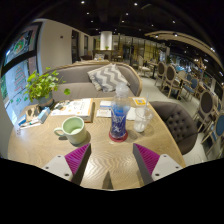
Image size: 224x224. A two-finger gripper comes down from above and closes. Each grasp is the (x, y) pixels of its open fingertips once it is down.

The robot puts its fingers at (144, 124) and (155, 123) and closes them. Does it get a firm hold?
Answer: No

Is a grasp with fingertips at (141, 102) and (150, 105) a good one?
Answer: Yes

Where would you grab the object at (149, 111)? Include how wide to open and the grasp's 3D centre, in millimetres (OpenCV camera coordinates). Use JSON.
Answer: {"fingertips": [[143, 102], [155, 113]], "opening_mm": 87, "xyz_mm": [160, -17, 362]}

